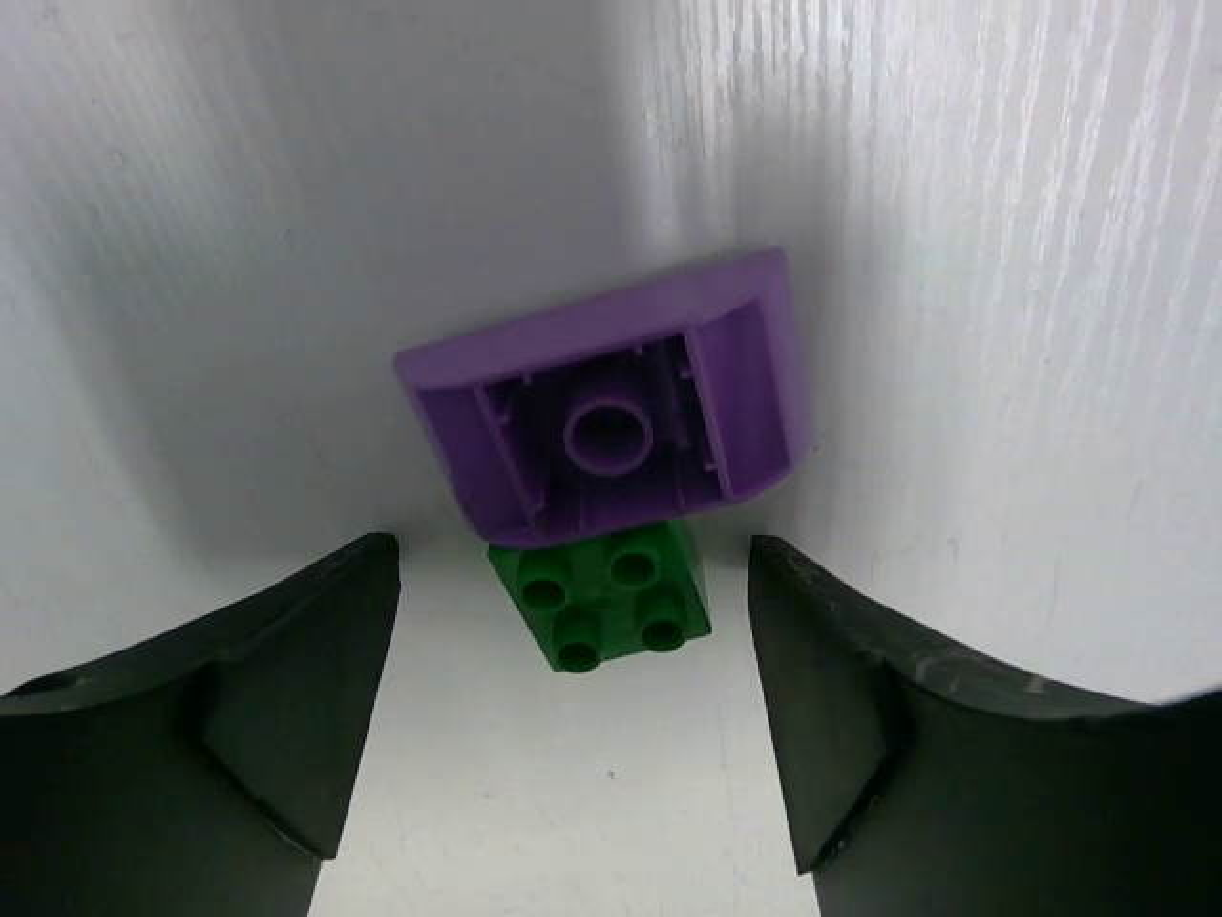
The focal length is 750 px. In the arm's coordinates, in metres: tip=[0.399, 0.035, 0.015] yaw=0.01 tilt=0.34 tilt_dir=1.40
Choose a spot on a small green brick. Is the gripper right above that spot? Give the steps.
Small green brick: pixel (611, 597)
Going straight down, the gripper lands at: (569, 550)
Error right in the image ≈ 0.007 m
Error up in the image ≈ 0.003 m
Image right, in the arm's axes = (cos(yaw), sin(yaw)) = (cos(0.01), sin(0.01)) = (1.000, 0.010)
Image up, in the arm's axes = (-sin(yaw), cos(yaw)) = (-0.010, 1.000)
Move = error right × image right + error up × image up = 0.007 × (1.000, 0.010) + 0.003 × (-0.010, 1.000) = (0.007, 0.003) m
Goal = tip + move = (0.399, 0.035) + (0.007, 0.003) = (0.406, 0.038) m
Distance to move = √(0.007² + 0.003²) = 0.008 m
Lined up (within 0.02 m)? 0.008 < 0.02, so yes
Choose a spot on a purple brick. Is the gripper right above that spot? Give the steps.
Purple brick: pixel (611, 411)
Going straight down, the gripper lands at: (569, 550)
Error right in the image ≈ 0.007 m
Error up in the image ≈ 0.038 m
Image right, in the arm's axes = (cos(yaw), sin(yaw)) = (cos(0.01), sin(0.01)) = (1.000, 0.010)
Image up, in the arm's axes = (-sin(yaw), cos(yaw)) = (-0.010, 1.000)
Move = error right × image right + error up × image up = 0.007 × (1.000, 0.010) + 0.038 × (-0.010, 1.000) = (0.007, 0.038) m
Goal = tip + move = (0.399, 0.035) + (0.007, 0.038) = (0.406, 0.073) m
Distance to move = √(0.007² + 0.038²) = 0.039 m
Lined up (within 0.02 m)? 0.039 ≥ 0.02, so no
